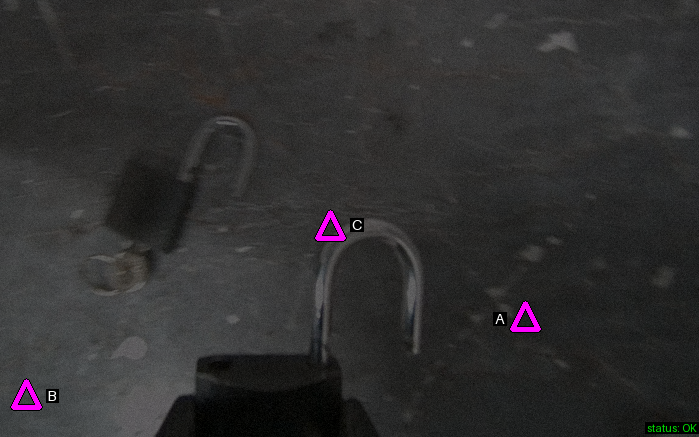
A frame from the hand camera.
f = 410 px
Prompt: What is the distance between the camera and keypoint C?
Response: 16.1cm.

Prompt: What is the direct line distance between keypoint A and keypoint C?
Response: 7.1cm.

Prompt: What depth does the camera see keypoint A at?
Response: 15.5cm.

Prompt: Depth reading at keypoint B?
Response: 15.9cm.

